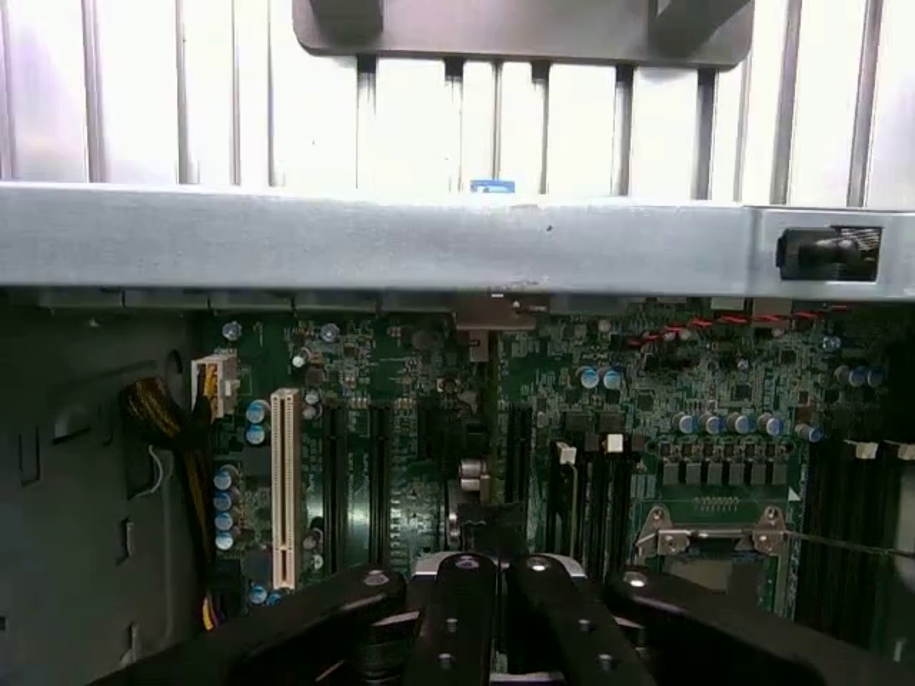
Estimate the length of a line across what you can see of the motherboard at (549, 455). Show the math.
True span ≈ 27.3 cm
Endpoints: (215, 453), (810, 457)
Span in pixels = √((810 - 215)² + (457 - 453)²) = 595 px
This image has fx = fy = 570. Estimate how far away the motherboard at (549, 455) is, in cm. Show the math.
Depth = focal length · true span / span in pixels = 570 · 27.3 / 595 = 26.2 cm
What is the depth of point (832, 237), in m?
0.100
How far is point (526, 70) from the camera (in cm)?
25.8
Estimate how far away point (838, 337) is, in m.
0.258
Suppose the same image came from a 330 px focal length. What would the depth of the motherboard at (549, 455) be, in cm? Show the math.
Depth = focal length · true span / span in pixels = 330 · 27.3 / 595 = 15.1 cm
